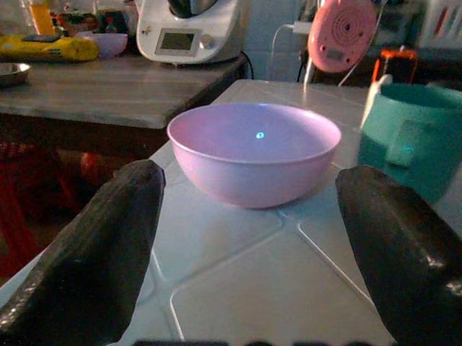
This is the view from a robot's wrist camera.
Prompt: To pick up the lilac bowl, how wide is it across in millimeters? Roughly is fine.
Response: 119

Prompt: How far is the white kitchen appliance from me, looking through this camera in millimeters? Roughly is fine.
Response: 812

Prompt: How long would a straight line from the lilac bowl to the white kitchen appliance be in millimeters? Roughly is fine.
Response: 641

